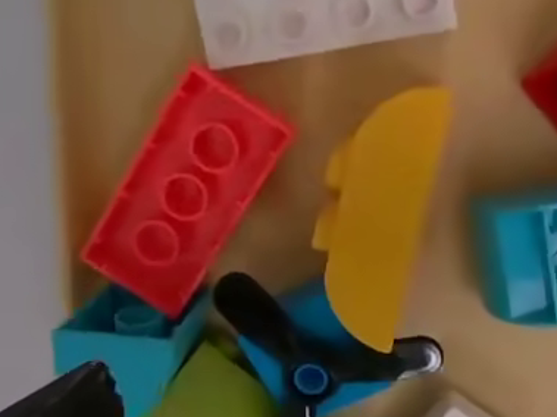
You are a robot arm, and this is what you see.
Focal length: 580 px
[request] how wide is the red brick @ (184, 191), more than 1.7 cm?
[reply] Yep.
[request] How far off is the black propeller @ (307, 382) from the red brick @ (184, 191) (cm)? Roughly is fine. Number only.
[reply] 6
